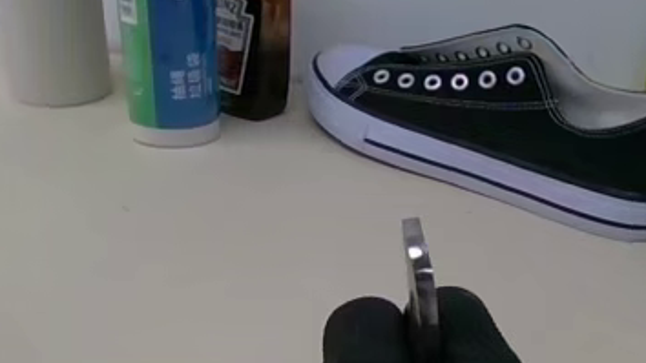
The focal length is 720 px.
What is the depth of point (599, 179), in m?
0.392
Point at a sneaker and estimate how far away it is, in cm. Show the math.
Location: (493, 115)
Edges: (479, 192), (534, 30)
Size in pixels = sqrt((534 - 479)**2 + (192 - 30)**2) = 171 px
Real size ~ 10.1 cm
Distance from the camera = focal length * real size / size in pixels = 720 * 10.1 / 171 = 42.5 cm
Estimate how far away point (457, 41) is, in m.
0.458
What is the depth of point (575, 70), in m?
0.426
